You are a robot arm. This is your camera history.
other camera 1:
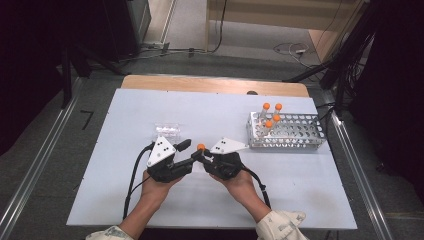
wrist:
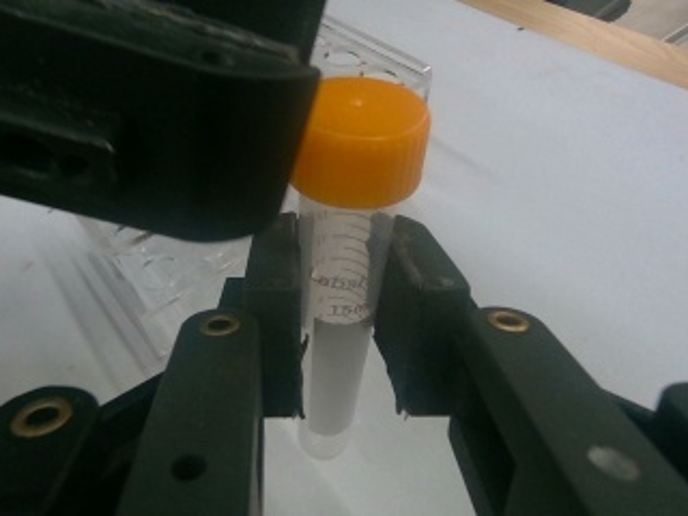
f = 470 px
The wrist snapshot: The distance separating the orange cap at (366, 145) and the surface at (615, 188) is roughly 25.9 cm.
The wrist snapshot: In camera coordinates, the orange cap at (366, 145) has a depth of 5.3 cm.
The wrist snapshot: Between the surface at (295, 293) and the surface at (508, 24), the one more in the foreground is the surface at (295, 293).
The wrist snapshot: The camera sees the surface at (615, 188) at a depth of 26.7 cm.
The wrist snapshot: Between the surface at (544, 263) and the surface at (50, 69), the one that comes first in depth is the surface at (50, 69).
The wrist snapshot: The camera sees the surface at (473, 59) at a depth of 35.0 cm.
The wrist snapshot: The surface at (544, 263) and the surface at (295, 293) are 19.4 cm apart.
